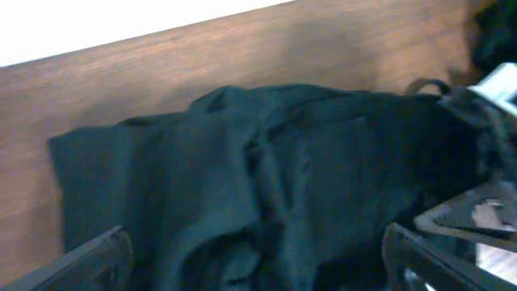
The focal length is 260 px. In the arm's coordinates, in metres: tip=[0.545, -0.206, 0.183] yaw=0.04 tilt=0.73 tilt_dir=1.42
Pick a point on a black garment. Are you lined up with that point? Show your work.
Black garment: pixel (325, 168)
Going straight down, the gripper lands at: (228, 222)
Offset right in the image ≈ 0.093 m
Offset up in the image ≈ 0.054 m
Image right, in the arm's axes = (cos(yaw), sin(yaw)) = (cos(0.04), sin(0.04)) = (0.999, 0.040)
Image up, in the arm's axes = (-sin(yaw), cos(yaw)) = (-0.040, 0.999)
Move = offset right * image right + offset up * image up = 0.093 * (0.999, 0.040) + 0.054 * (-0.040, 0.999) = (0.091, 0.058) m
Goal = tip + move = (0.545, -0.206) + (0.091, 0.058) = (0.636, -0.148) m
Distance to move = sqrt(0.091^2 + 0.058^2) = 0.108 m
Lined up (within 0.02 m)? 0.108 >= 0.02, so no
